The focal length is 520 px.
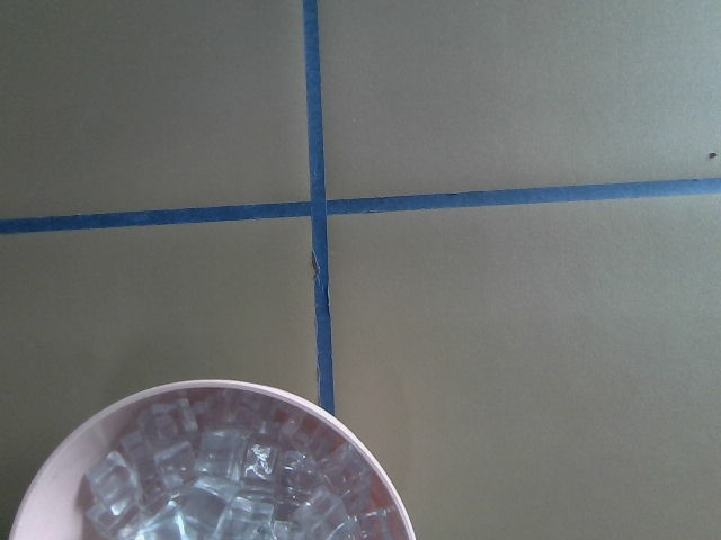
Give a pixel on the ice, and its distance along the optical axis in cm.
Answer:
(224,484), 28.1 cm

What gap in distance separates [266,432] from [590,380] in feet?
0.688

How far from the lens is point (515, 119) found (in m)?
0.349

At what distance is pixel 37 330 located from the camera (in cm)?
35.5

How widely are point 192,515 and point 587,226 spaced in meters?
0.297

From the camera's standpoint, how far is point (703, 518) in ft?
1.095

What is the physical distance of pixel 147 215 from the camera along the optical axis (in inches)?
13.98

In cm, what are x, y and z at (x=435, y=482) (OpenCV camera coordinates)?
(4.8, 14.0, 34.0)

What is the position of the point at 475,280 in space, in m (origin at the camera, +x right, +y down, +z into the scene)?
(0.076, 0.008, 0.345)

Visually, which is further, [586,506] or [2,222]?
[2,222]

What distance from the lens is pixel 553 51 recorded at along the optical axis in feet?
1.148

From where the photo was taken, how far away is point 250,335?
349 millimetres

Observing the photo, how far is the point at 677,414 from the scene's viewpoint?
0.337 m

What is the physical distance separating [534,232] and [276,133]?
0.186m

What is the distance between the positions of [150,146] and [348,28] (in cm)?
15.8

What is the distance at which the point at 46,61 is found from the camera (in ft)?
1.190
